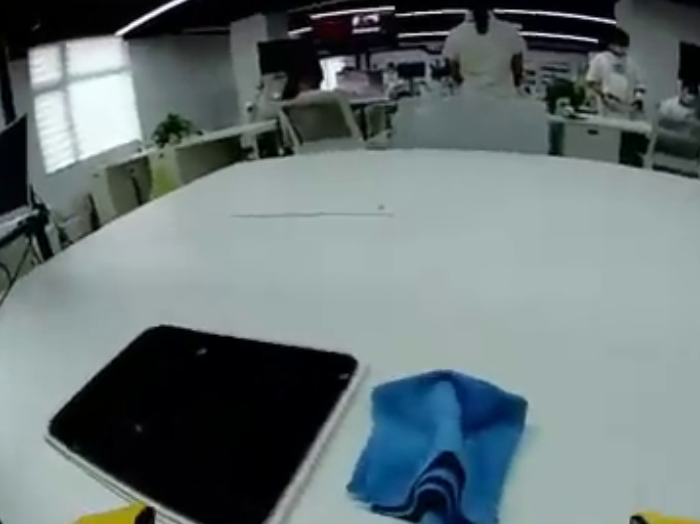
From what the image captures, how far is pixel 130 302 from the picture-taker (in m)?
0.454

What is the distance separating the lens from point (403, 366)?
0.279m

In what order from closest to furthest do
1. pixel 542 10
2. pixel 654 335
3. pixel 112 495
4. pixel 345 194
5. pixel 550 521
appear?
pixel 550 521 → pixel 112 495 → pixel 654 335 → pixel 345 194 → pixel 542 10

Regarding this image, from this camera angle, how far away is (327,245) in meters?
0.526

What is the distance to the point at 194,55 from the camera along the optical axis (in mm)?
4802

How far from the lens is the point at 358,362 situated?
28.4 cm

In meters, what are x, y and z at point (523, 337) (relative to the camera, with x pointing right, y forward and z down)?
(0.135, 0.297, 0.056)

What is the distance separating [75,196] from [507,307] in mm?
4808

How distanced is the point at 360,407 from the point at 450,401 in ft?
0.214

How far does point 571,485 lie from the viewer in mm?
168

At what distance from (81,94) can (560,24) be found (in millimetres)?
5322

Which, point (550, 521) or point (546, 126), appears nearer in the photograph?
point (550, 521)

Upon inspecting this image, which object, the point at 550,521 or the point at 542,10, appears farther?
the point at 542,10

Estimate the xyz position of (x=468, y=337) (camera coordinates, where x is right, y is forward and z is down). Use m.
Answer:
(0.092, 0.305, 0.057)

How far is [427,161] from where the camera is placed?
103.9cm

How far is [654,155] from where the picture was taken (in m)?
2.335

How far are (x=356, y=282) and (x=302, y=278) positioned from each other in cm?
6.3

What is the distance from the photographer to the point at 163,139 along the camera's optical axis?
4.105 metres

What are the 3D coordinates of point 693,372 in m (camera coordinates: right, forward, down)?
(0.265, 0.227, 0.072)

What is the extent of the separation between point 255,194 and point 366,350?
0.648 metres

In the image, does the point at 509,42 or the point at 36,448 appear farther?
the point at 509,42

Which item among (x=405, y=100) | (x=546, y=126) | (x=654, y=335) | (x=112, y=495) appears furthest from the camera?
(x=405, y=100)

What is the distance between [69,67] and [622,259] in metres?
5.135
